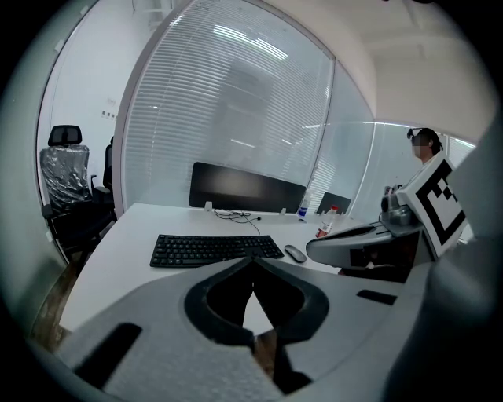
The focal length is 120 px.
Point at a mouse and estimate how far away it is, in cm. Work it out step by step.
Position in the image: (296, 253)
Edges: (286, 244), (304, 262)
Size in the image = sqrt((304 - 286)**2 + (262 - 244)**2) = 25 px
Real size ~ 10.2 cm
Depth = focal length * real size / size in the image = 120 * 10.2 / 25 = 49.0 cm
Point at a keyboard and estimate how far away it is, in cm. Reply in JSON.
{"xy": [213, 249], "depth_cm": 36.4}
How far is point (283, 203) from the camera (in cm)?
84.4
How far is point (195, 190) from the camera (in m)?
0.567
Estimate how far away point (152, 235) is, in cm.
34.2
